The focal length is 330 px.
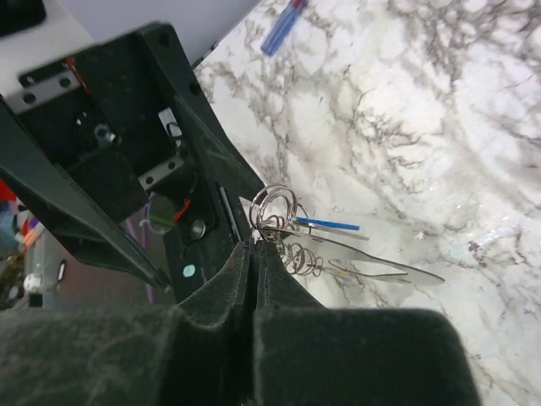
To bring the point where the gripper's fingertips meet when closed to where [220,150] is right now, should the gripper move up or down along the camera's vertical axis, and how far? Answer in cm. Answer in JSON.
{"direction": "up", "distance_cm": 5.3}

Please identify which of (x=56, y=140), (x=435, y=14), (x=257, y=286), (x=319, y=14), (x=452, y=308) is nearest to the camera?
(x=257, y=286)

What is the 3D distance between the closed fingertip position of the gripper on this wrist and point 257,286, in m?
0.057

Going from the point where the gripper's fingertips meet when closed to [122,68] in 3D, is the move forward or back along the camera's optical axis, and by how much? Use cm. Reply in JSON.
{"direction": "forward", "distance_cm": 4.5}

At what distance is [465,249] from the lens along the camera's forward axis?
0.298 metres

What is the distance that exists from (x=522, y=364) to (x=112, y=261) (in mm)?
308

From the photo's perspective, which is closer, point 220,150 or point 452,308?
point 220,150

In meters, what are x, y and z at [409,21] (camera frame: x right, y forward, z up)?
(0.164, 0.395, 0.221)

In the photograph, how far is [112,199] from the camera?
21.5cm

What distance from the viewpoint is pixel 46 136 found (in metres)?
0.188

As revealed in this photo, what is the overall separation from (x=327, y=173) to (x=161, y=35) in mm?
254

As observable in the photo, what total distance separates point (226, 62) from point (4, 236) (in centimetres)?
228.4

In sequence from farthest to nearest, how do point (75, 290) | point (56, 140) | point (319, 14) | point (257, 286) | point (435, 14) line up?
1. point (75, 290)
2. point (319, 14)
3. point (435, 14)
4. point (56, 140)
5. point (257, 286)

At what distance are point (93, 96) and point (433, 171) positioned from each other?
0.992 ft

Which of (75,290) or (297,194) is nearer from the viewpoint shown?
(297,194)

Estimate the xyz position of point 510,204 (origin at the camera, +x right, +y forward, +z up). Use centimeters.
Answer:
(20.9, 28.8, 0.1)

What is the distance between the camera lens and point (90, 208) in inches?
6.44

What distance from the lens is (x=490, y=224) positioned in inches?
11.50

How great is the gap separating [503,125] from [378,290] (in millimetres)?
196

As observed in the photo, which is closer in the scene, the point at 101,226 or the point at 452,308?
the point at 101,226

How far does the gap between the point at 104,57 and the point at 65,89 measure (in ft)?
0.091

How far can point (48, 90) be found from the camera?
0.586 ft

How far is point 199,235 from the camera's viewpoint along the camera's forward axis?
485mm

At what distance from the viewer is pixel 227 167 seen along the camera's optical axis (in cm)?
20.6

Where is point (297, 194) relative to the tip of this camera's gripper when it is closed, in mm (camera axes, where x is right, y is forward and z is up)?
(36, 267, 33)

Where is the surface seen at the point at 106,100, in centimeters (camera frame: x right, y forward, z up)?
(-9.9, 19.4, 6.2)

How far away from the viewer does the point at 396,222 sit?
1.115 ft
